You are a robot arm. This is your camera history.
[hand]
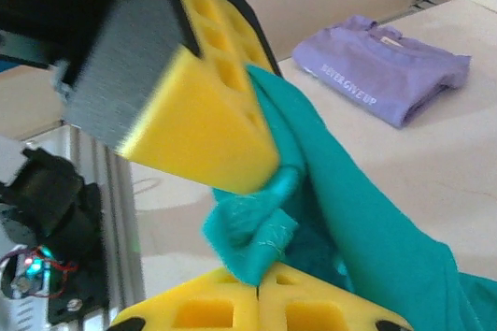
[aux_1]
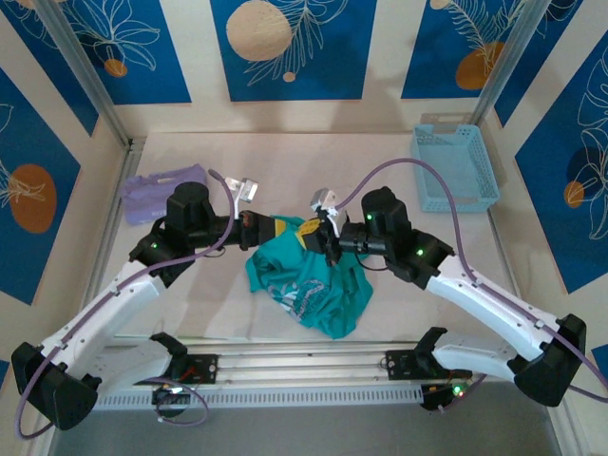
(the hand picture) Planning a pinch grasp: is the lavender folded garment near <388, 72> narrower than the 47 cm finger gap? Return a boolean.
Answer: True
